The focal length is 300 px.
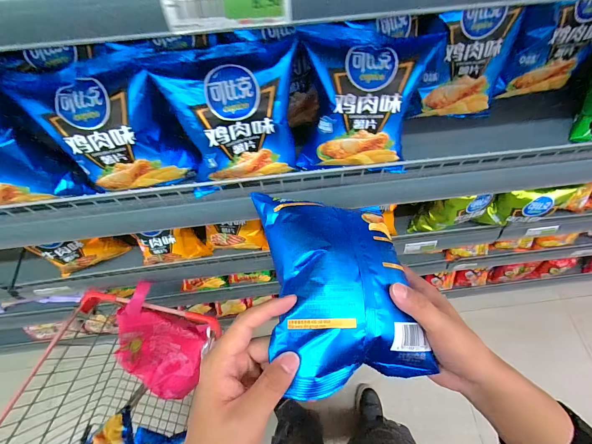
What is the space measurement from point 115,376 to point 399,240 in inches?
37.16

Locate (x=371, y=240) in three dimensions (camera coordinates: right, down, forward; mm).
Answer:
(71, 18, 281)

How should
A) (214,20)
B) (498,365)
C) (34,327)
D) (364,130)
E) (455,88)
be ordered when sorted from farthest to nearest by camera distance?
(34,327), (455,88), (364,130), (498,365), (214,20)

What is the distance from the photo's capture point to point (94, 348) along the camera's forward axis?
0.818m

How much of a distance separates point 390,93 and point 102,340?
3.134 ft

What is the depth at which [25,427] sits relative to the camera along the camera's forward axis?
0.655 meters

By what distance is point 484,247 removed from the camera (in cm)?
99.8

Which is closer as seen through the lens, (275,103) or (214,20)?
(214,20)

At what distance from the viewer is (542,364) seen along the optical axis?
140.0 cm

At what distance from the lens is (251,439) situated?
202mm

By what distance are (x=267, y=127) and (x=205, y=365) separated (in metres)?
0.255

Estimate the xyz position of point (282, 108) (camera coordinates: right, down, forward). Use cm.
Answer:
(-1.5, -13.1, 34.4)

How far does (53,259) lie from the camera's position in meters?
0.618

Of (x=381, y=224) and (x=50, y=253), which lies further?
(x=50, y=253)

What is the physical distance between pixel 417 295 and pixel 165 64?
332 mm

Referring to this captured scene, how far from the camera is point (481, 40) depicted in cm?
39.8

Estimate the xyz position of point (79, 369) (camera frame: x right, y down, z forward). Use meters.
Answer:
(-0.563, 0.384, 0.769)

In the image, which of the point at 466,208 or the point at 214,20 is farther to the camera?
the point at 466,208

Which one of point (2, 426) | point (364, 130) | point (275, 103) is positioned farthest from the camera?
point (2, 426)

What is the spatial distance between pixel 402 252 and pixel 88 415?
99.1 centimetres

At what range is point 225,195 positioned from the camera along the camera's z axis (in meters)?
0.449

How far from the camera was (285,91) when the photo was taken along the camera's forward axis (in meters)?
0.337

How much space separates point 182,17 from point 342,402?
144.7 centimetres
